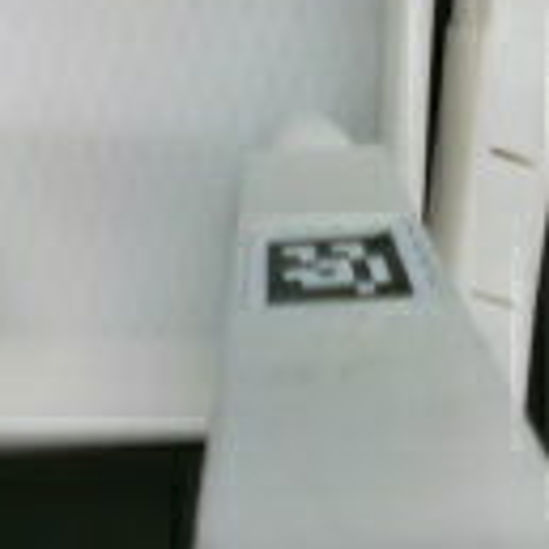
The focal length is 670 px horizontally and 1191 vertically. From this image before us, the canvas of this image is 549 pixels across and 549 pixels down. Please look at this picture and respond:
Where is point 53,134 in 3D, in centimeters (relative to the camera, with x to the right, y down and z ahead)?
(-5.8, -2.1, 18.2)

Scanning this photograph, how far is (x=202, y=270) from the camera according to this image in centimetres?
18.7

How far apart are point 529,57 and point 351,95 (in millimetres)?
47

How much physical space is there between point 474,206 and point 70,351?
0.108 meters

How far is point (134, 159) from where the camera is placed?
18.3cm

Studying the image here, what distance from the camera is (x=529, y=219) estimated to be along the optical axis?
161 mm

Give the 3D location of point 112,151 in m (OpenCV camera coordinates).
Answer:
(-0.043, -0.019, 0.183)

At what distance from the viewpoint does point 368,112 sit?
0.602ft

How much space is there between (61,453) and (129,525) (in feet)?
0.072

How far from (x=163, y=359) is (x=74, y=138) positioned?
0.041m

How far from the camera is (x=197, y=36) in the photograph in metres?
0.180

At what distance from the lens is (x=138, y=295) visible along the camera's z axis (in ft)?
0.613

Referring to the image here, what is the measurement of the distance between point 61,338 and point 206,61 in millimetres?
58

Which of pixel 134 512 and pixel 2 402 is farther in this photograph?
pixel 134 512

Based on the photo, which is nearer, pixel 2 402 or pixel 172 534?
pixel 2 402

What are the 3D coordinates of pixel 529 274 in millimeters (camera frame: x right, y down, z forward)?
(63, 0, 163)

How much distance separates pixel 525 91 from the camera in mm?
158

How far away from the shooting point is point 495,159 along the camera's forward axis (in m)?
0.160

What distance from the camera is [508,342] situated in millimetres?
164
